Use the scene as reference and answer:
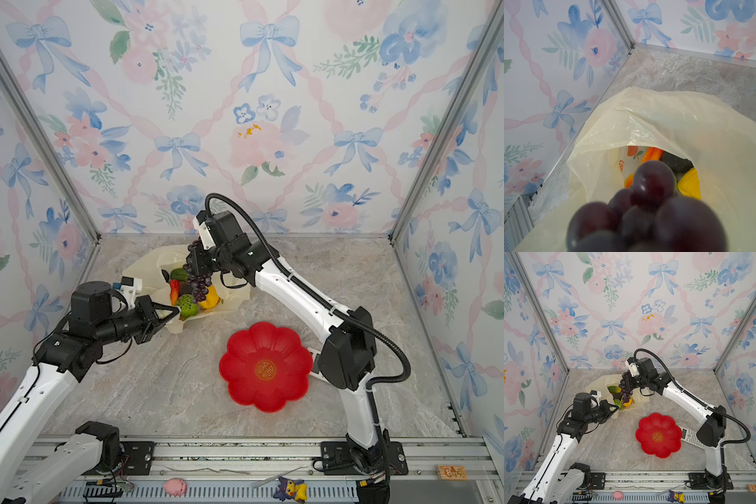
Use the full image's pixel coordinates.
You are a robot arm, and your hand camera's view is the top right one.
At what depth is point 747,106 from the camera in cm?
30.7

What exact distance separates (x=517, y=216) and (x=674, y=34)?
80.2 cm

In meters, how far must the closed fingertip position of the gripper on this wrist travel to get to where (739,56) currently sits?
0.463

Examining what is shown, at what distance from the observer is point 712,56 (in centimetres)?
40.3

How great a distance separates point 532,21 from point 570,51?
0.115m

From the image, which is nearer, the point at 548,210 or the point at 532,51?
the point at 532,51

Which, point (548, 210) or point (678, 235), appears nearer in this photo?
point (678, 235)

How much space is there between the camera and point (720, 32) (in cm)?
35.3

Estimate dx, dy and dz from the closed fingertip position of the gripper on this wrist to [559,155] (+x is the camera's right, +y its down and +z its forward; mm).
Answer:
(-297, 65, 517)

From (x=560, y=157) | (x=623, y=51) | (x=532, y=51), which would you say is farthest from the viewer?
(x=623, y=51)

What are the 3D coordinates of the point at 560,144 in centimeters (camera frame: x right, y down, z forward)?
(-28.2, 7.2, 59.8)

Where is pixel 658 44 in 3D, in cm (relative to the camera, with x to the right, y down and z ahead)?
(11.0, -29.1, 53.5)

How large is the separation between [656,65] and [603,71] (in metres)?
0.237

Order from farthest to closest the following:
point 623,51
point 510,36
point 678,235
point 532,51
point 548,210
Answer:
point 623,51 → point 548,210 → point 532,51 → point 510,36 → point 678,235

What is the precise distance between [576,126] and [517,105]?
21.5 centimetres

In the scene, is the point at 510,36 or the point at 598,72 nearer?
the point at 510,36

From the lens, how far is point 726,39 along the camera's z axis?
0.355 m

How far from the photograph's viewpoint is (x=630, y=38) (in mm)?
598

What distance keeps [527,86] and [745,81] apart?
1.974 ft

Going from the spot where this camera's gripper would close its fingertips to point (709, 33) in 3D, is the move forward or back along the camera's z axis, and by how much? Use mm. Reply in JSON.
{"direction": "forward", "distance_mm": 278}

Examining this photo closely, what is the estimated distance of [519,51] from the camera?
404mm

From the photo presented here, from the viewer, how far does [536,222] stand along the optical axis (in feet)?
1.565

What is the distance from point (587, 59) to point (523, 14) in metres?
0.201

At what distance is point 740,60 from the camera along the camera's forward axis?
0.360 m

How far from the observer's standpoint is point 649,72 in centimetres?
49.0

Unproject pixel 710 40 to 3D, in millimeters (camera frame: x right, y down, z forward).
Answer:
(229, -226, 387)

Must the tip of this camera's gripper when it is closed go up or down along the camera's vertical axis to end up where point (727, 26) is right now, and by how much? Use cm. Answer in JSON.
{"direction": "up", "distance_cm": 27.6}
